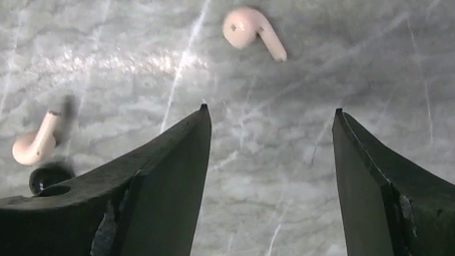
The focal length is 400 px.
how far the small black earbud located at (52,174) from gripper fingers
I need it in cm.
12.5 centimetres

The distance from the gripper fingertips to the white earbud located at (244,23) is what? I need it in cm.
4.8 centimetres

